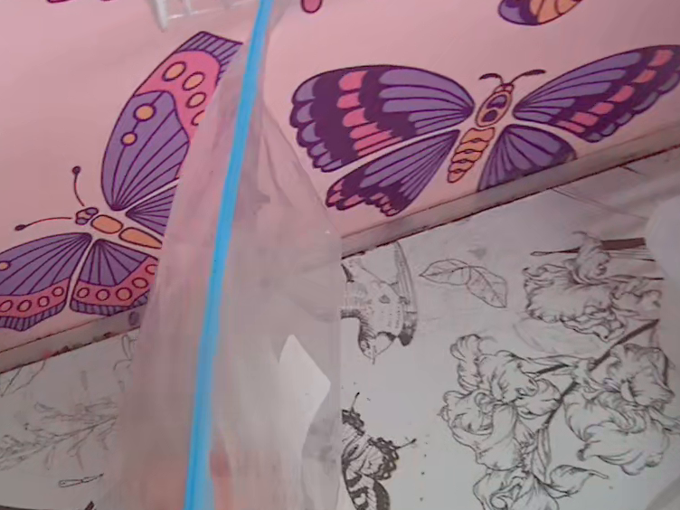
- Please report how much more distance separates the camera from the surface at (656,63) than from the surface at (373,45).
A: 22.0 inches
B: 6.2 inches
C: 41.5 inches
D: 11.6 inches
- B: 6.2 inches
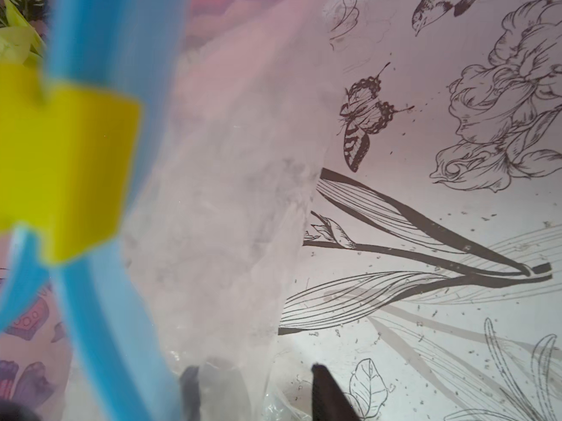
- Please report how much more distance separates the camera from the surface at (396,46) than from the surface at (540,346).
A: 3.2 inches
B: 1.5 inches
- A: 3.2 inches
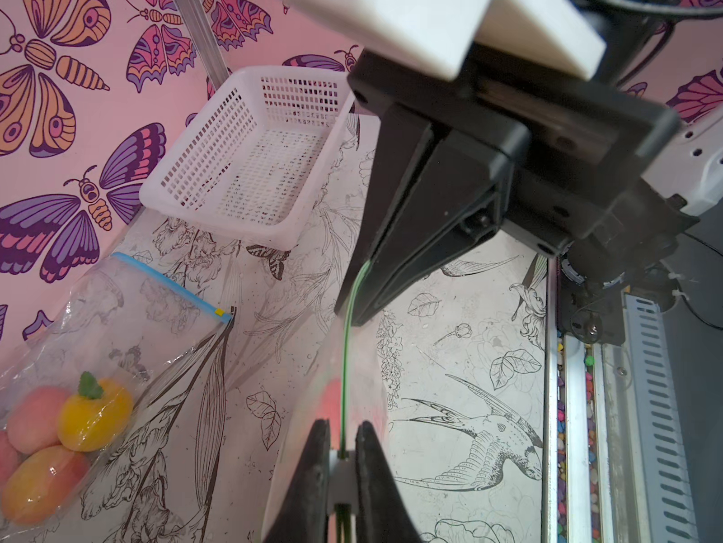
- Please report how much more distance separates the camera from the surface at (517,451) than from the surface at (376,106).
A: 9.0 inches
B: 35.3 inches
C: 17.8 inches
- A: 9.0 inches
